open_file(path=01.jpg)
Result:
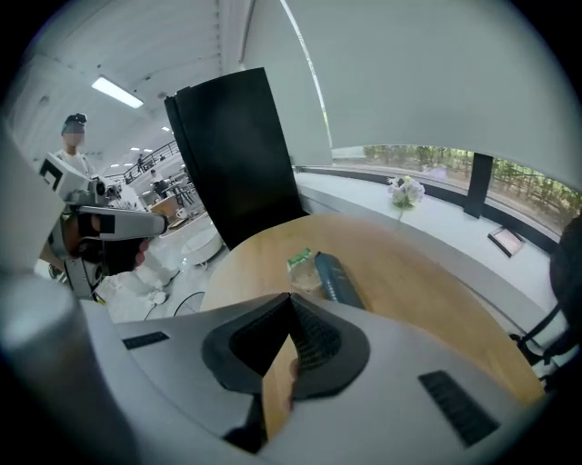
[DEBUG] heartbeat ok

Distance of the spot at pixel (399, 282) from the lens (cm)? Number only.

19.3

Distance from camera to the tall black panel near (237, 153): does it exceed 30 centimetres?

yes

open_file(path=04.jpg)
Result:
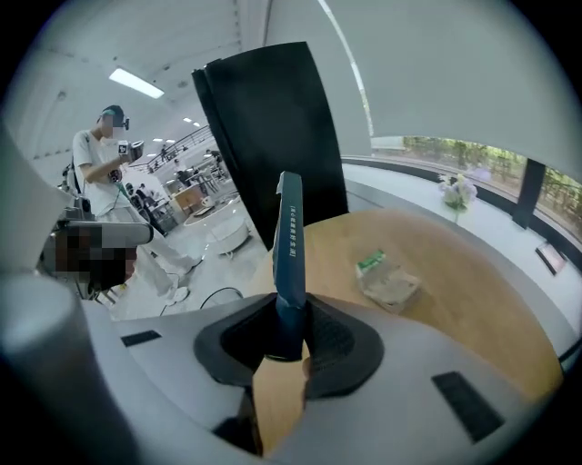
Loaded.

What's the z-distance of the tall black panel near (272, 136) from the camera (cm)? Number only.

38.3

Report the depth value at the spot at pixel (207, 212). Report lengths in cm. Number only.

108.3

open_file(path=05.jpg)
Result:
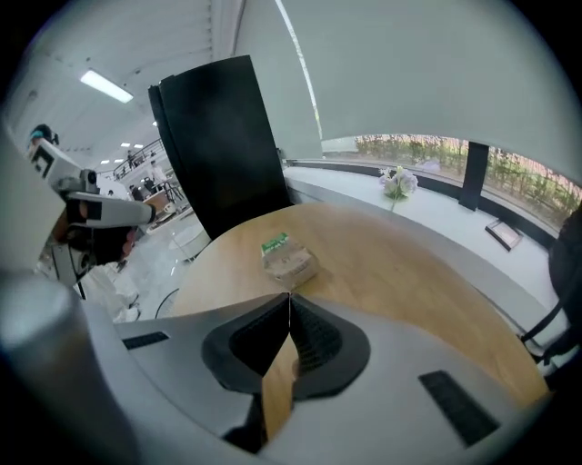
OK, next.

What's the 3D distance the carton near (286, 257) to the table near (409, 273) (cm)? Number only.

19.6

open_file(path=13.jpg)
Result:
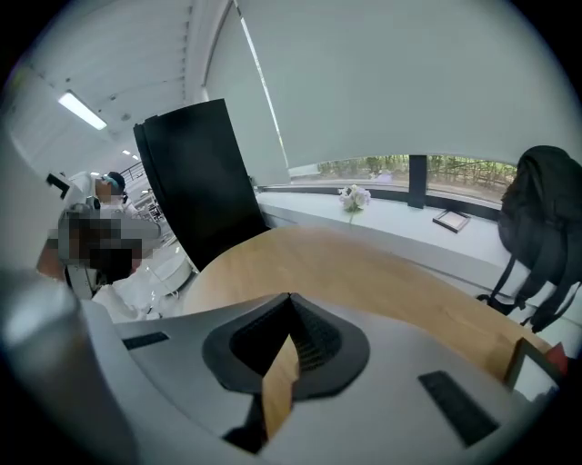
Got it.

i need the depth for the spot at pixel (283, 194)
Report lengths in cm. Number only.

130.5

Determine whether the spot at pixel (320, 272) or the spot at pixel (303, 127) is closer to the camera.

spot at pixel (320, 272)

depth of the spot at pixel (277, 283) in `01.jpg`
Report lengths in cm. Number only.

27.2

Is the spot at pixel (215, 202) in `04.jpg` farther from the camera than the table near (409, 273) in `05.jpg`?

yes

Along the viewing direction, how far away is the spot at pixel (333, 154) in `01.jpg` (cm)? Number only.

88.9

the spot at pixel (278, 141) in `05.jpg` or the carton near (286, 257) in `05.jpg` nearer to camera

carton near (286, 257) in `05.jpg`

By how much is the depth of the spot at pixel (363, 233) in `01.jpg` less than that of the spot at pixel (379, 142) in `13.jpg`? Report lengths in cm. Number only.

13.1

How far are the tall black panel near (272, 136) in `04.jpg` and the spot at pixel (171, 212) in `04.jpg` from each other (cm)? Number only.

442.1

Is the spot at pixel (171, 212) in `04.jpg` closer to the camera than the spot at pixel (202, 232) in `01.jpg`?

no

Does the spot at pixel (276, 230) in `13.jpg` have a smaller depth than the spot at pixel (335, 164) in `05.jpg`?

yes

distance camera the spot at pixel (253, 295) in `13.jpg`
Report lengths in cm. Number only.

27.5

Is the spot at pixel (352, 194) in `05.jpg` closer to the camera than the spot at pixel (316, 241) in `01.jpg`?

no

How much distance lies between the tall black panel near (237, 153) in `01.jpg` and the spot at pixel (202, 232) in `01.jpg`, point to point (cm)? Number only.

125.4

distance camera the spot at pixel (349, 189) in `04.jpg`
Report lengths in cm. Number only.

88.6

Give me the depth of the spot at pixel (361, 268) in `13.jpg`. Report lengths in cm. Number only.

26.3

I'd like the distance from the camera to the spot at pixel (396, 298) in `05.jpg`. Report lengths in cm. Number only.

14.3

